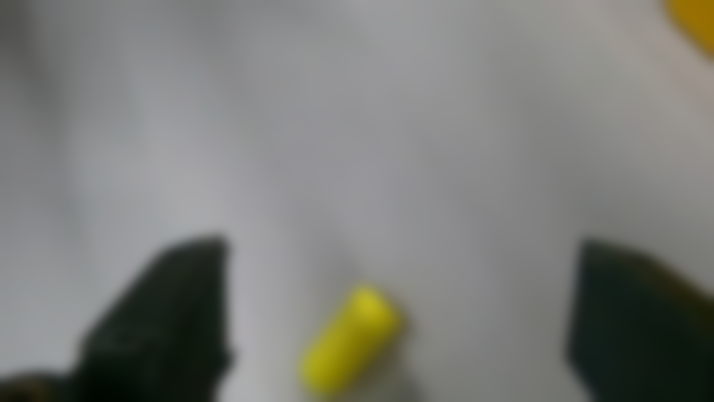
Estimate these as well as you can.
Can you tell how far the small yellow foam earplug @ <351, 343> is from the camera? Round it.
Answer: 13 cm.
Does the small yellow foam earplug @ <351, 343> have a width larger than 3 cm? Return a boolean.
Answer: False
